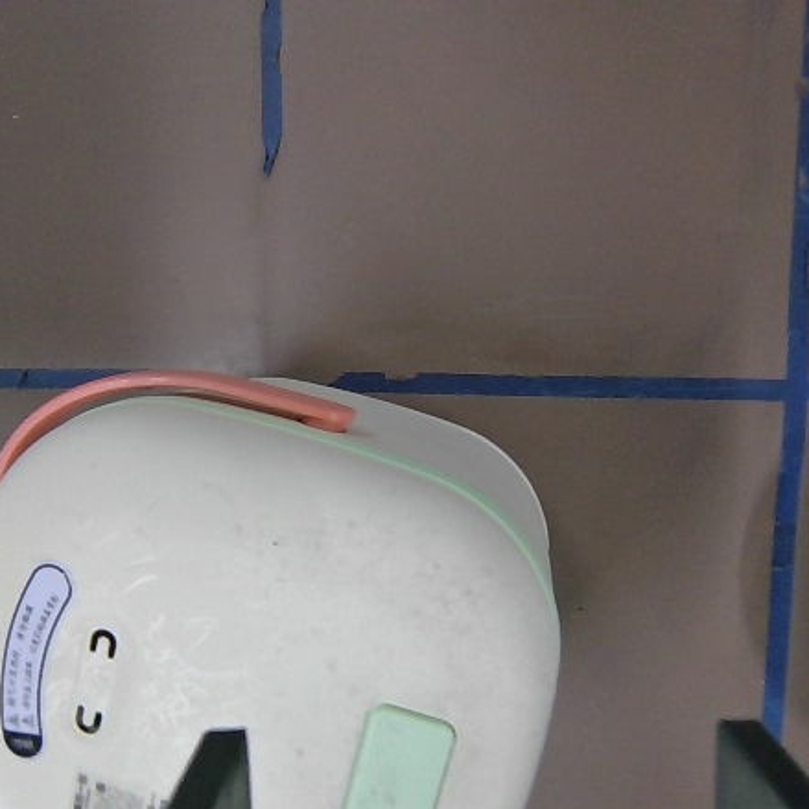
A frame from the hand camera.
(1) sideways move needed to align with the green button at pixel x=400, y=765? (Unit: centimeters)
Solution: left by 1.7
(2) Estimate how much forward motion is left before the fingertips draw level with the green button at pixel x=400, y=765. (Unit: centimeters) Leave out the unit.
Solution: 8.1
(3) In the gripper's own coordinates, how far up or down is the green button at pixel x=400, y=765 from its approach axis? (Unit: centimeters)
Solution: down by 4.1
